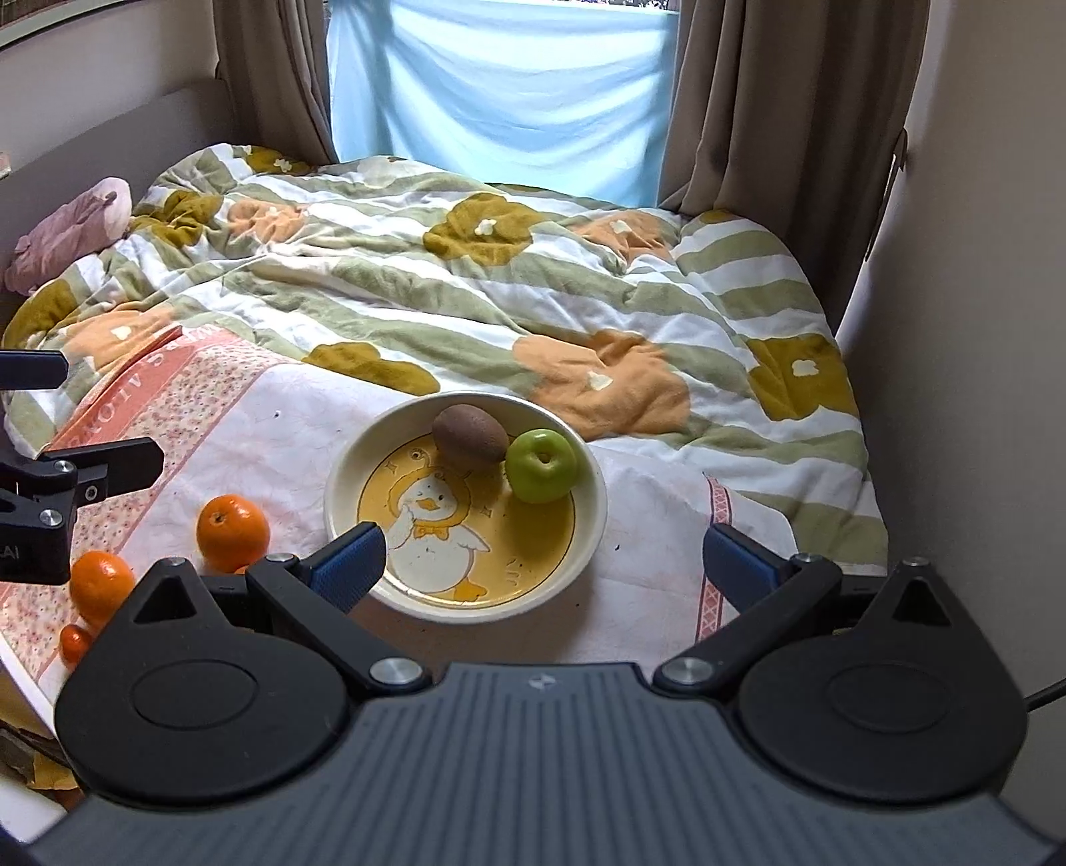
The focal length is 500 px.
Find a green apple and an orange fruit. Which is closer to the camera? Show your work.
Green apple: at (541, 461), depth ≈ 35.6 cm
Orange fruit: at (231, 527), depth ≈ 29.0 cm
Depths: 29.0 < 35.6
Answer: orange fruit
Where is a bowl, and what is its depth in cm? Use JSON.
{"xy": [494, 557], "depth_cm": 33.8}
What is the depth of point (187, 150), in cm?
114.0
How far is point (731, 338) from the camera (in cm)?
82.2
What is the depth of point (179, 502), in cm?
34.1
